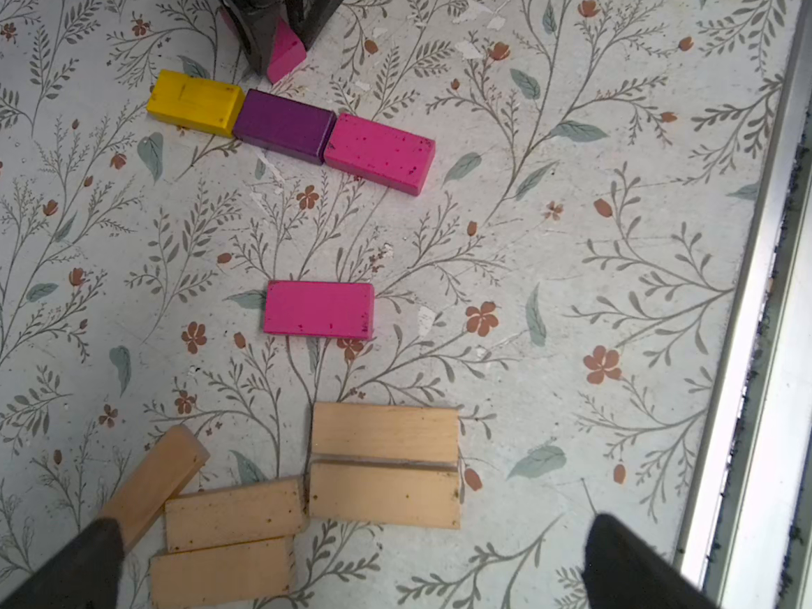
Prompt: Based on the photo, is the purple block @ <282, 125> too wide to grip with fingers that open to 1.3 cm? Reply YES or NO.
Response: YES

Prompt: Which vertical direction in the image is the magenta block @ <310, 308> from the purple block @ <282, 125>? Answer up or down.
Response: down

Prompt: How should the purple block @ <282, 125> be displaced, using the camera's left/right, up/down and forward/back directions, so that it sits where the yellow block @ <189, 102> is? Answer in centimetres.
Response: left by 6.1, then up by 1.8, then forward by 1.4

Prompt: Does the yellow block @ <189, 102> have a width smaller than 7 cm? Reply YES or NO.
Response: YES

